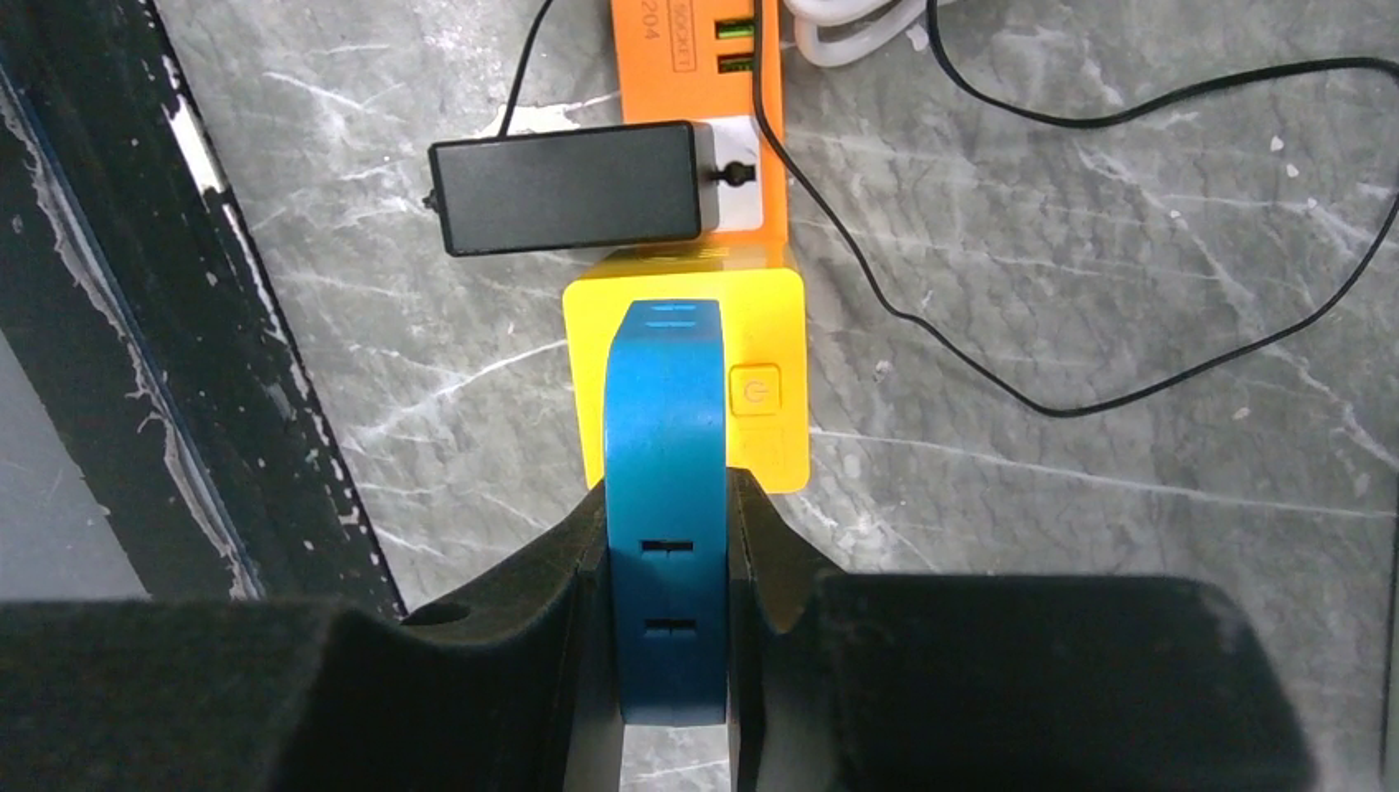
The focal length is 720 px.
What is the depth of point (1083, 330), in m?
0.26
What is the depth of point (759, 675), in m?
0.07
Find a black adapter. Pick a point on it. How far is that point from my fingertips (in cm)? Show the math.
Where the fingertips would meet: pixel (684, 482), depth ≈ 14.9 cm
Black adapter: pixel (604, 185), depth ≈ 18.2 cm
Ahead = object depth − fingertip depth = 18.2 − 14.9 = 3.3 cm
Right of the fingertips ≈ -2.2 cm
Down from the fingertips ≈ -7.1 cm
Total distance = √(ahead² + right² + down²) = √(3.3² + (-2.2)² + (-7.1)²) = 8.1 cm
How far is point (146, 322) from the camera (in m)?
0.29
